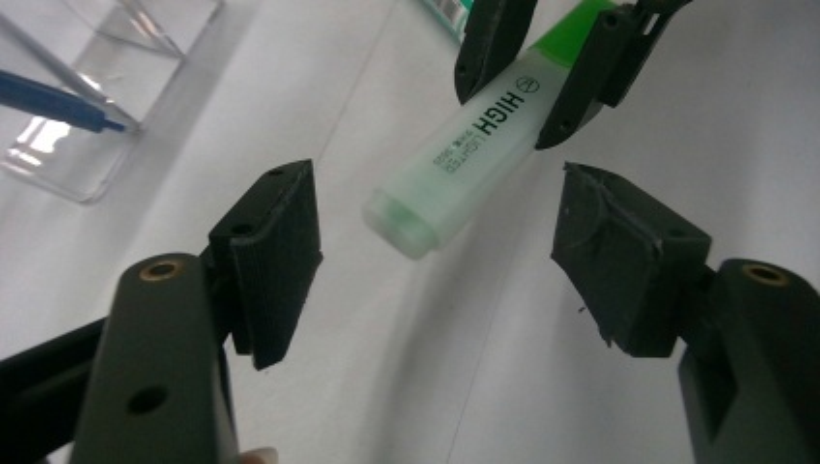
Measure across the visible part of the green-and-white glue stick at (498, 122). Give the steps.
Real size ≈ 2.2 cm
Endpoints: (474, 97), (527, 152)
Size in pixels = √((527 − 474)² + (152 − 97)²) = 76 px
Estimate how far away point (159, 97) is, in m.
0.20
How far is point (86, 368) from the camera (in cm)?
6.8
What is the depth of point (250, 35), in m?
0.21
